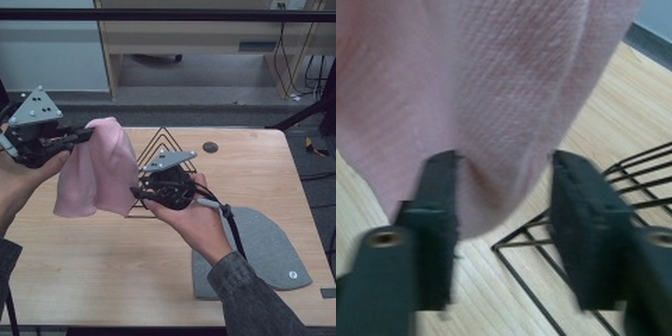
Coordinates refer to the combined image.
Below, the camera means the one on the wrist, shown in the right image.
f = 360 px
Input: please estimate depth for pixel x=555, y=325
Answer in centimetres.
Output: ~28.2 cm
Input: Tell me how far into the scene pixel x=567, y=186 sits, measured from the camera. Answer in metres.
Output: ~0.088 m
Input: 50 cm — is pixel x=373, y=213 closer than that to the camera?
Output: Yes
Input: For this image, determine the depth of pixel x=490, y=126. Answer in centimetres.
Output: ~9.5 cm
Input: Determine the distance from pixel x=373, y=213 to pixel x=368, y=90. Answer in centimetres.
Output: ~21.3 cm
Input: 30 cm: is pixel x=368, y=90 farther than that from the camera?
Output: No
